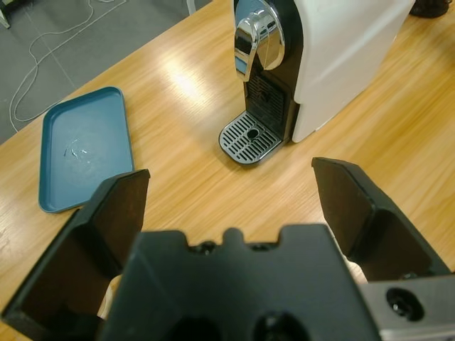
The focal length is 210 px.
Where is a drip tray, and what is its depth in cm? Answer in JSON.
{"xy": [247, 140], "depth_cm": 32.8}
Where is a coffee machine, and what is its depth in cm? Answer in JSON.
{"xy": [307, 55], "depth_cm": 18.5}
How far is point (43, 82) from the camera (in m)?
1.686
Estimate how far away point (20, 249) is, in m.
0.337
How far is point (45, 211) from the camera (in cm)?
34.2
